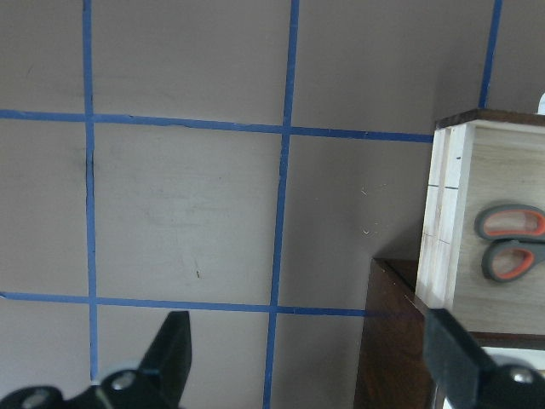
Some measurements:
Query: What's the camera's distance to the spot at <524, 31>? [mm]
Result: 484 mm
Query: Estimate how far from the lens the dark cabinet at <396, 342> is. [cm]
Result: 43.2 cm
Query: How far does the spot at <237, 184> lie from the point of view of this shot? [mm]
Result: 503 mm
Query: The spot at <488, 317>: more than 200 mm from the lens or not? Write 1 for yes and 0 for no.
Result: 1
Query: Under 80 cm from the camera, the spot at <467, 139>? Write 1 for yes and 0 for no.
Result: 1
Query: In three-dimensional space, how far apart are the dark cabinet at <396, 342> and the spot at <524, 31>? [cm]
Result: 40.8 cm
